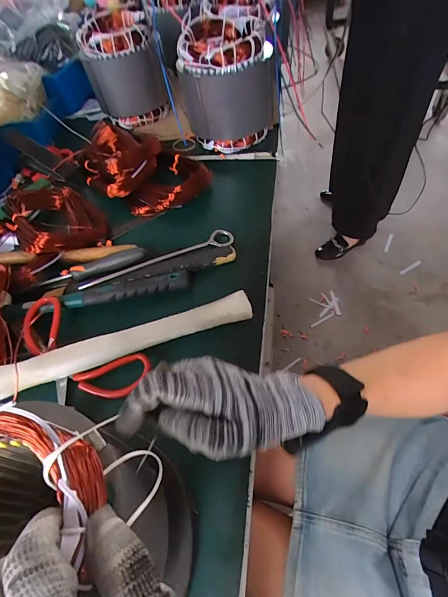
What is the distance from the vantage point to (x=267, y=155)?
60.6 cm

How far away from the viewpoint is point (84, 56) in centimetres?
60.5

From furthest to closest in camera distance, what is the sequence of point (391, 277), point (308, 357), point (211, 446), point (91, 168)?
point (391, 277) > point (308, 357) > point (91, 168) > point (211, 446)

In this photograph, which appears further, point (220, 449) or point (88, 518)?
point (220, 449)

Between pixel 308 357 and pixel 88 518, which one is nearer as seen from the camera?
pixel 88 518

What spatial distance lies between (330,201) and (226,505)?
1.535 m

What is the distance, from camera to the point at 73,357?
37.6 centimetres

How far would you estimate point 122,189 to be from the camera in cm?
56.4

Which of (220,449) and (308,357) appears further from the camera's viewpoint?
(308,357)

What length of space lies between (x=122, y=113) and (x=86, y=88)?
0.428ft

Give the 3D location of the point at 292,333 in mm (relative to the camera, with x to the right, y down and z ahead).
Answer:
(249, 127, 1220)

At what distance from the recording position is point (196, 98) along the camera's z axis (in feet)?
1.732

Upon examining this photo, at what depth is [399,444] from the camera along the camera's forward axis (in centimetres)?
44.4

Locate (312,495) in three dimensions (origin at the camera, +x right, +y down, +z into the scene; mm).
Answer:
(120, 267, 454)

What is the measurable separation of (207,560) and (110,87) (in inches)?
29.26

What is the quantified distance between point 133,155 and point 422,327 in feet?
3.834

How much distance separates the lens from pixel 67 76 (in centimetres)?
71.1

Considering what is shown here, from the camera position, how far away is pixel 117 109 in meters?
0.681

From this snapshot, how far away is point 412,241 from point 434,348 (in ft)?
3.834

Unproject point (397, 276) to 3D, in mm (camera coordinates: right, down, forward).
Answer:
(684, -86, 1326)

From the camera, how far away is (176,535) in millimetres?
282

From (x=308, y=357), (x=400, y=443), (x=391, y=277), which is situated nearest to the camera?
(x=400, y=443)

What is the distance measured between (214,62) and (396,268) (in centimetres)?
111.3
